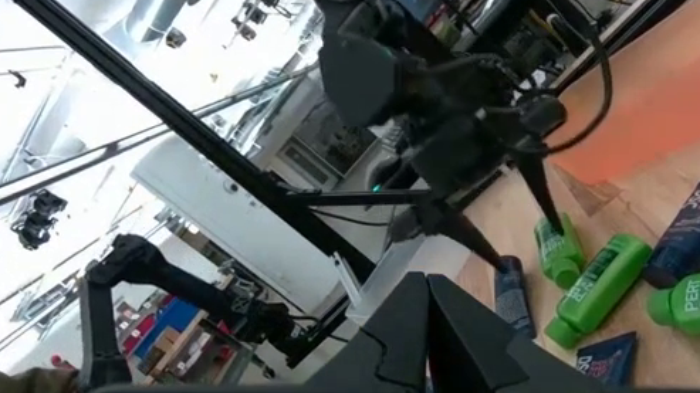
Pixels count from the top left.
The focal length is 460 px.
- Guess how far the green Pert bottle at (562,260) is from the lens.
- 40.2 centimeters
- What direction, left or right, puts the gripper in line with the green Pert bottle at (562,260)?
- right
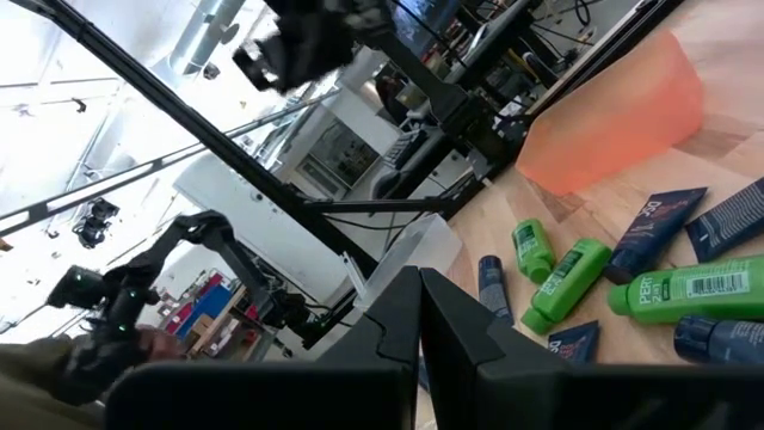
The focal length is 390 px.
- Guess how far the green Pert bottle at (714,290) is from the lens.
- 22.7 centimeters
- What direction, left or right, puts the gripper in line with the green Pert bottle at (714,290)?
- right
